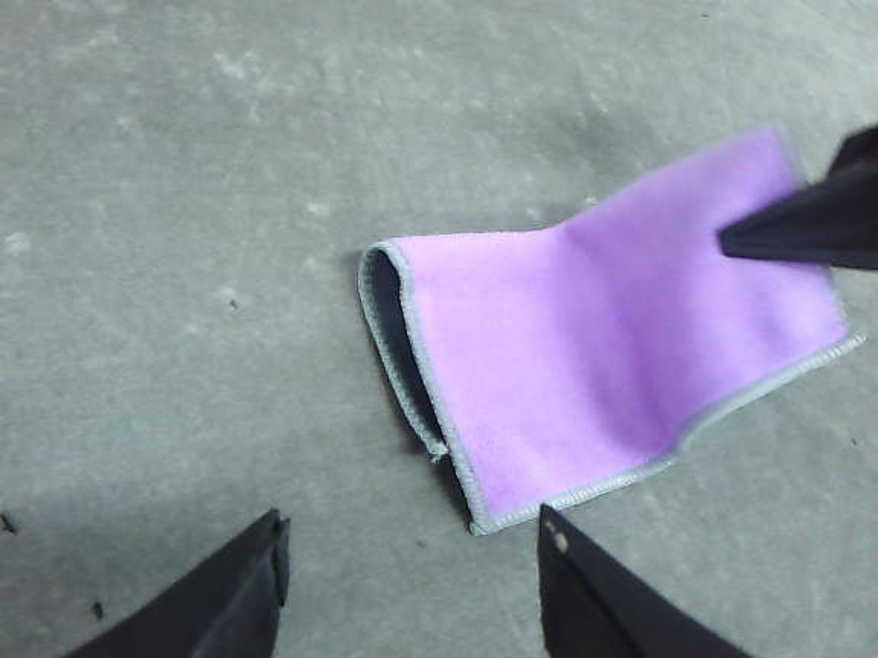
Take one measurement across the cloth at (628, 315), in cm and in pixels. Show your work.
True span ~ 15.4 cm
Opposite edges: (400, 401), (773, 262)
Apparent span = sqrt((773 - 400)**2 + (401 - 262)**2) = 398 px
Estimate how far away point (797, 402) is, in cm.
40.1
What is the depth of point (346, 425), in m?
0.280
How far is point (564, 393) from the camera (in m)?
0.318
